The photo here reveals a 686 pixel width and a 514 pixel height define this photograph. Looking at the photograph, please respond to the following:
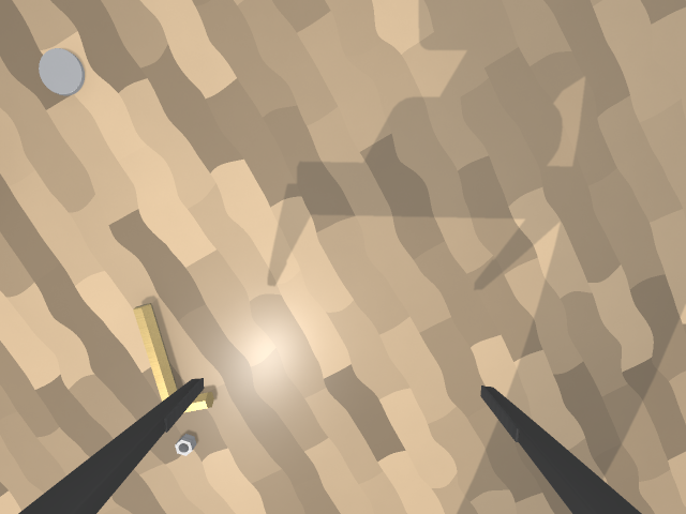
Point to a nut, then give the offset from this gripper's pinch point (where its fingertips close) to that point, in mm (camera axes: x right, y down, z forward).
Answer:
[184,448], offset (-97, 67, 61)

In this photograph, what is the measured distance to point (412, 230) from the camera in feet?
0.503

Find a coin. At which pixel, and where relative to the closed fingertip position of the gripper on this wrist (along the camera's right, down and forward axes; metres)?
[61, 72], offset (-0.145, -0.147, 0.033)

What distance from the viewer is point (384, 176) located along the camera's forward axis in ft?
0.490

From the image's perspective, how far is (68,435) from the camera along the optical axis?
171 millimetres

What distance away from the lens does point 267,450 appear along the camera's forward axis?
17.1 cm

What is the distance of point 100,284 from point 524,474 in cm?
28.3

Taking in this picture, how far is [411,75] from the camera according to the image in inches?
5.62

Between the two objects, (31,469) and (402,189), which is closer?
(402,189)

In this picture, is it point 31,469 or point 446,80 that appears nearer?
point 446,80

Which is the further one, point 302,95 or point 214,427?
point 214,427

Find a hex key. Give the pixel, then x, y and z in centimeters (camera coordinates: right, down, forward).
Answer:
(162,358), at (-10.4, 5.8, 15.7)

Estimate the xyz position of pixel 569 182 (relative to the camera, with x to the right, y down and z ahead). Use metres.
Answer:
(0.124, -0.041, 0.149)

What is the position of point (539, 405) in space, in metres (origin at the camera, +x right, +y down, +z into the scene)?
(0.120, 0.090, 0.167)

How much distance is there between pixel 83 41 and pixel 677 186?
0.326 meters

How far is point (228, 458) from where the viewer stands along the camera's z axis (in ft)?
0.565

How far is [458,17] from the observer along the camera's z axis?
0.139 meters

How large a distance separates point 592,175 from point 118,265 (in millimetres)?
269

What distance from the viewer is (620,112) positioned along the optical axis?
0.145m

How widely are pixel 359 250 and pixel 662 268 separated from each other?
0.566 feet
